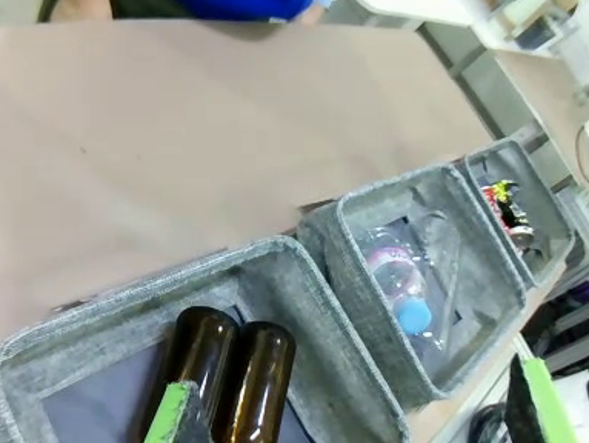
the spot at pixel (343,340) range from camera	47.1 cm
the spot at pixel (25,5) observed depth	170.6 cm
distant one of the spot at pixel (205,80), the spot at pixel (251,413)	The spot at pixel (205,80)
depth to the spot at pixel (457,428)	84.3 cm
